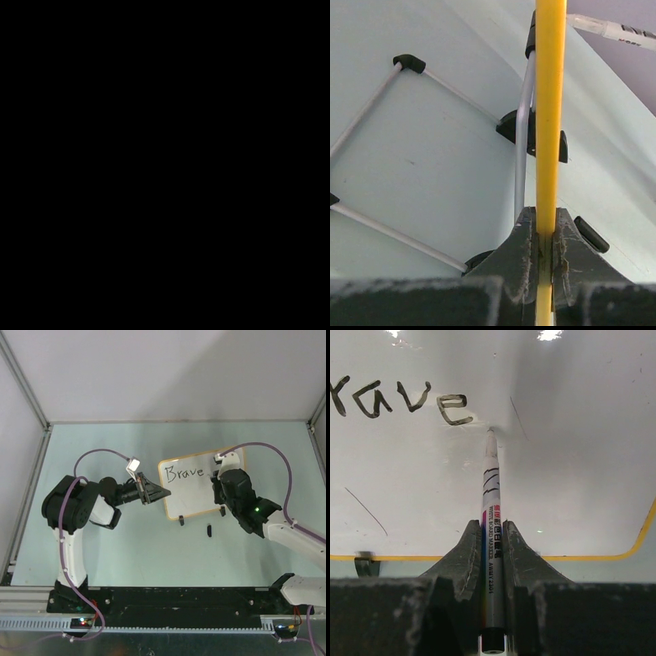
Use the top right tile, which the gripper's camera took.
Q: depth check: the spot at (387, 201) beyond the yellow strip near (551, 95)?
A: yes
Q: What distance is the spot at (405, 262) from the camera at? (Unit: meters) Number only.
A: 0.213
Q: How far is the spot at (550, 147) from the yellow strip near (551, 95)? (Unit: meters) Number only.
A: 0.015
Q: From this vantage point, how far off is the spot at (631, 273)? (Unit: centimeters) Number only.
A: 34.1
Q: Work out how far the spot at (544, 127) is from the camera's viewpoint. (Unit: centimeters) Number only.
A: 9.3
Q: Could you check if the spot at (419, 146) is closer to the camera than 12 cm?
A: no
